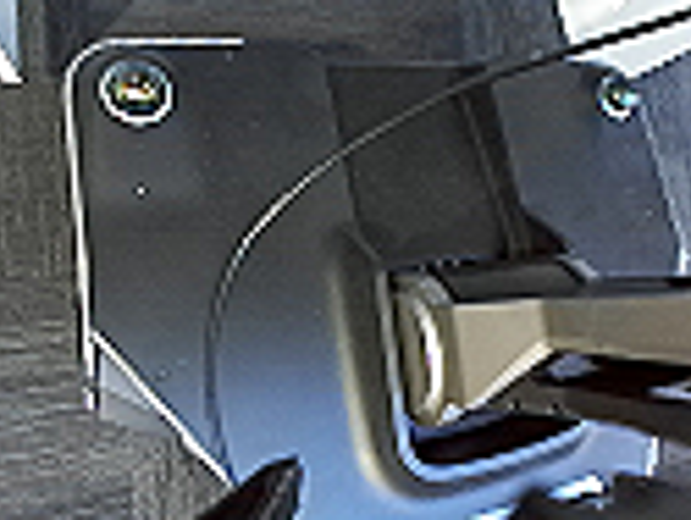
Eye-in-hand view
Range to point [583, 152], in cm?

Its depth is about 57.3 centimeters.

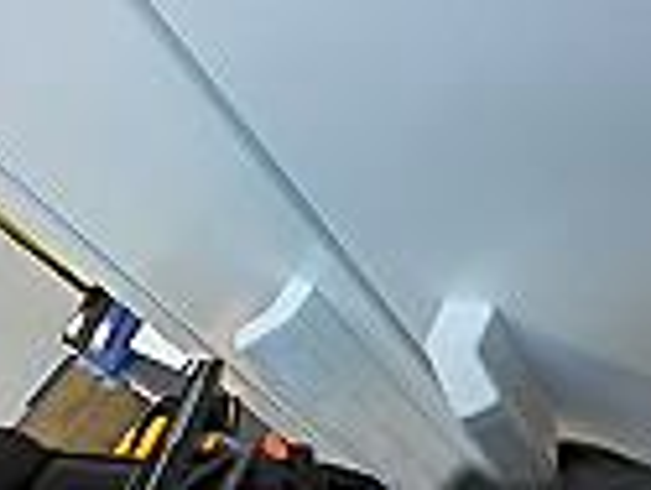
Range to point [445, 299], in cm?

Its depth is about 11.6 centimeters.

